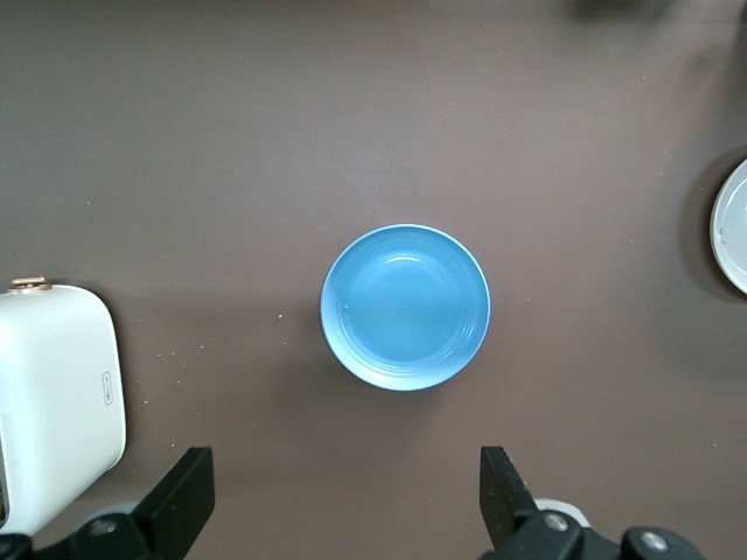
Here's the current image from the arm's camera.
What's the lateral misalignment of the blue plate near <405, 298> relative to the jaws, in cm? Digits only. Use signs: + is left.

-4.3

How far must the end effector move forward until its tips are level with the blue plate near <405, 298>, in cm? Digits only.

38.4

